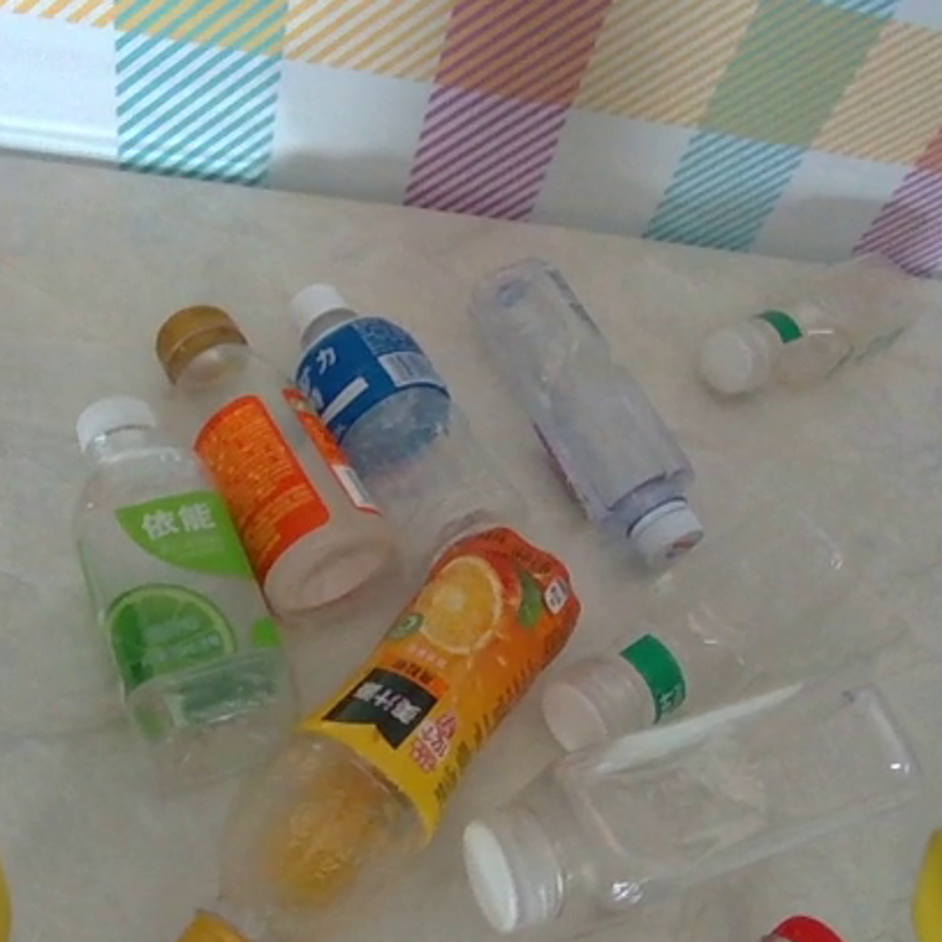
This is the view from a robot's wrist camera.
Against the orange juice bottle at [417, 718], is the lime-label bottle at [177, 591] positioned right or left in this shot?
left

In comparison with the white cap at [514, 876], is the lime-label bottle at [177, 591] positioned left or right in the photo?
left

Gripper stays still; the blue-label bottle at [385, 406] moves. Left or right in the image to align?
right

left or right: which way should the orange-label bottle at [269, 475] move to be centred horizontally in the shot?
right

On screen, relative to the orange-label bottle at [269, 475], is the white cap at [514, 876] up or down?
down

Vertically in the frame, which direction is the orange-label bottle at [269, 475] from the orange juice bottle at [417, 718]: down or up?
up

